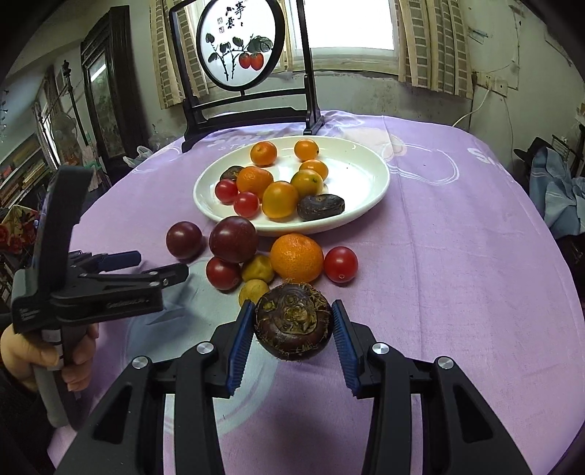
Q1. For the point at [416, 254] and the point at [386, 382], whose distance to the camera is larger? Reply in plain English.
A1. I think the point at [416, 254].

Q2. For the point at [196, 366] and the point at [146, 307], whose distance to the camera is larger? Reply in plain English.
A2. I think the point at [146, 307].

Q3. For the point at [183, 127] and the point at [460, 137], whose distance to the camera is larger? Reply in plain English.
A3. I think the point at [183, 127].

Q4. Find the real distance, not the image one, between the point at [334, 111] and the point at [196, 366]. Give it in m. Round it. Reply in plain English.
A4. I'd say 0.64 m.

